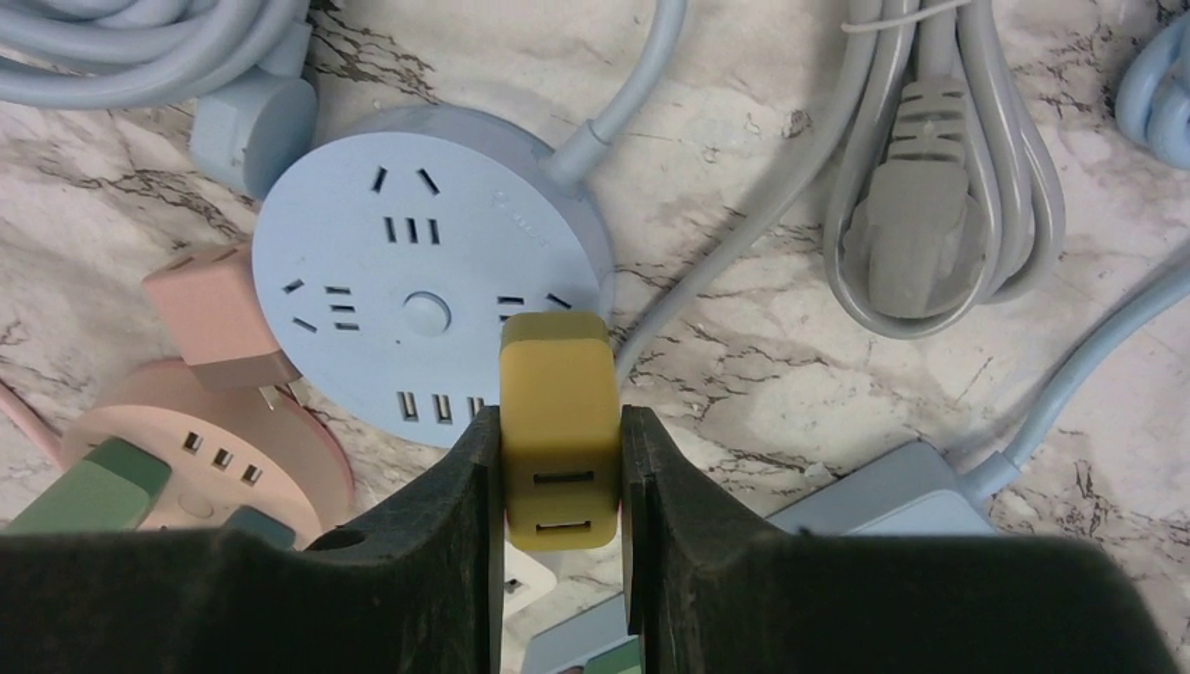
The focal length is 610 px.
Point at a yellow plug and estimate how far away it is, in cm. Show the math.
Location: (559, 393)
Opposite edges: (559, 312), (559, 549)
Size in pixels = 549 - 312 = 237 px
Actual size: about 5.6 cm
Depth = focal length * actual size / size in pixels = 610 * 5.6 / 237 = 14.4 cm
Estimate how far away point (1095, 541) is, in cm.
24.2
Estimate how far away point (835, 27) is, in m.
0.155
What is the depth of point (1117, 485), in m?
0.226
